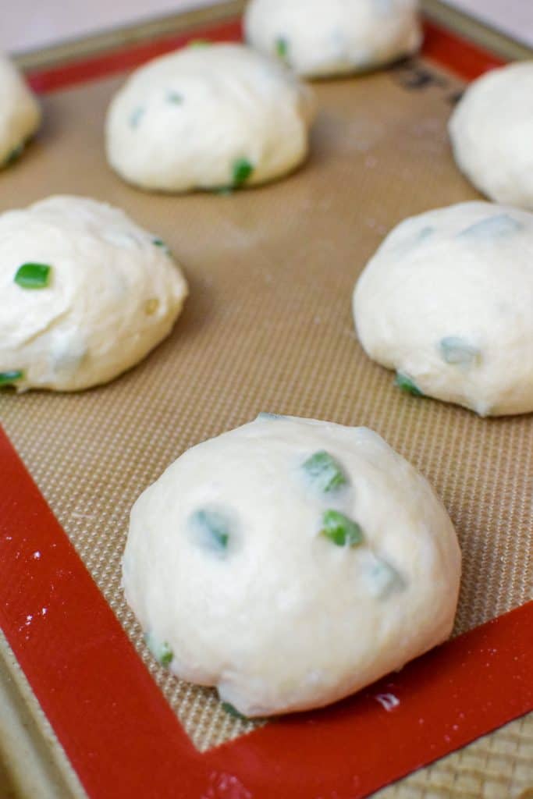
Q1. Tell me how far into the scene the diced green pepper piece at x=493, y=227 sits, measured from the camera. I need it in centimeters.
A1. Roughly 33.5cm from the viewpoint.

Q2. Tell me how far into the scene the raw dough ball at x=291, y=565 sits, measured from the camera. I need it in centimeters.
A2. Roughly 26.8cm from the viewpoint.

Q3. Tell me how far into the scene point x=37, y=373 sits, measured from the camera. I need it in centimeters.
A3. Roughly 33.6cm from the viewpoint.

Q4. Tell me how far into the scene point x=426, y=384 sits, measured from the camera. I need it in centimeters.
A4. Roughly 33.3cm from the viewpoint.

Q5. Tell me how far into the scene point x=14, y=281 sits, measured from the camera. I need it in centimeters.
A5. Roughly 33.3cm from the viewpoint.

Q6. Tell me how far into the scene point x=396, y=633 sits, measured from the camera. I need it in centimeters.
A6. Roughly 26.9cm from the viewpoint.

